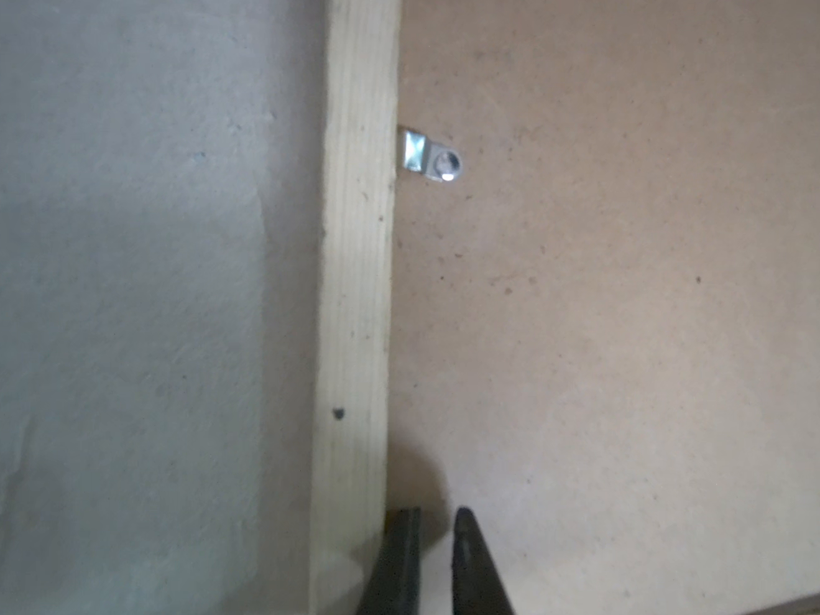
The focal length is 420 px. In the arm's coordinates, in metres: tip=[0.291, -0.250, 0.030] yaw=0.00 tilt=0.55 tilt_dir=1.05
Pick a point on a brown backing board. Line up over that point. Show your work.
Brown backing board: at (725, 300)
Spot straight below the gripper: (417, 509)
Offset right in the image ≈ 0.099 m
Offset up in the image ≈ 0.049 m
Image right, in the arm's axes = (cos(yaw), sin(yaw)) = (cos(0.00), sin(0.00)) = (1.000, 0.000)
Image up, in the arm's axes = (-sin(yaw), cos(yaw)) = (0.000, 1.000)
Move = offset right × image right + offset up × image up = 0.099 × (1.000, 0.000) + 0.049 × (0.000, 1.000) = (0.099, 0.049) m
New position = tip + move = (0.291, -0.250) + (0.099, 0.049) = (0.390, -0.201) m
Distance to move = √(0.099² + 0.049²) = 0.110 m
Already lined up (within 0.02 m)? 0.110 ≥ 0.02, so no
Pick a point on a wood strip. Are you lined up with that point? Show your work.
Wood strip: at (360, 414)
Spot straight below the gripper: (417, 509)
Offset right in the image ≈ -0.015 m
Offset up in the image ≈ 0.026 m
Image right, in the arm's axes = (cos(yaw), sin(yaw)) = (cos(0.00), sin(0.00)) = (1.000, 0.000)
Image up, in the arm's axes = (-sin(yaw), cos(yaw)) = (0.000, 1.000)
Move = offset right × image right + offset up × image up = -0.015 × (1.000, 0.000) + 0.026 × (0.000, 1.000) = (-0.015, 0.026) m
New position = tip + move = (0.291, -0.250) + (-0.015, 0.026) = (0.276, -0.224) m
Distance to move = √((-0.015)² + 0.026²) = 0.030 m
Lined up (within 0.02 m)? 0.030 ≥ 0.02, so no
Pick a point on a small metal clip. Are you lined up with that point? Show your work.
Small metal clip: at (427, 158)
Spot straight below the gripper: (417, 509)
Offset right in the image ≈ 0.001 m
Offset up in the image ≈ 0.082 m
Image right, in the arm's axes = (cos(yaw), sin(yaw)) = (cos(0.00), sin(0.00)) = (1.000, 0.000)
Image up, in the arm's axes = (-sin(yaw), cos(yaw)) = (0.000, 1.000)
Move = offset right × image right + offset up × image up = 0.001 × (1.000, 0.000) + 0.082 × (0.000, 1.000) = (0.001, 0.082) m
New position = tip + move = (0.291, -0.250) + (0.001, 0.082) = (0.292, -0.168) m
Distance to move = √(0.001² + 0.082²) = 0.082 m
Lined up (within 0.02 m)? 0.082 ≥ 0.02, so no
